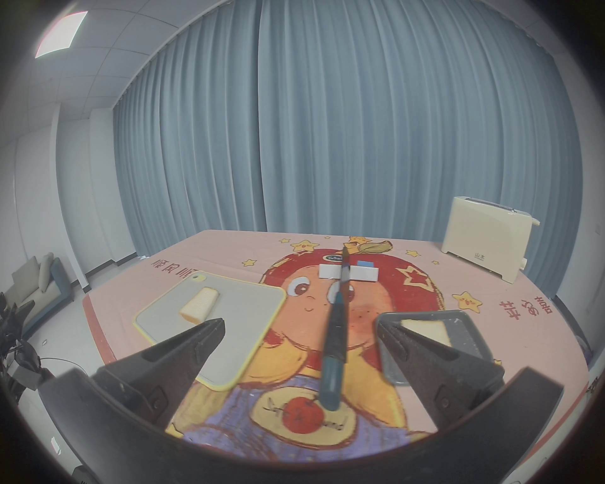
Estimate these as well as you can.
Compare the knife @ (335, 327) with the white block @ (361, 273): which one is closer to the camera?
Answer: The knife, it seems.
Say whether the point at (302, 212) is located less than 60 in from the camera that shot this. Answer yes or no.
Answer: yes
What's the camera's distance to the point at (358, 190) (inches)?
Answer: Close to 35.8 in.
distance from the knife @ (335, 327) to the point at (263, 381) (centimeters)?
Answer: My estimate is 10.3 cm.
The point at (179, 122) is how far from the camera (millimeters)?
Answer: It's roughly 1045 mm from the lens.
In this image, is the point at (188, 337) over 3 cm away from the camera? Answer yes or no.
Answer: yes
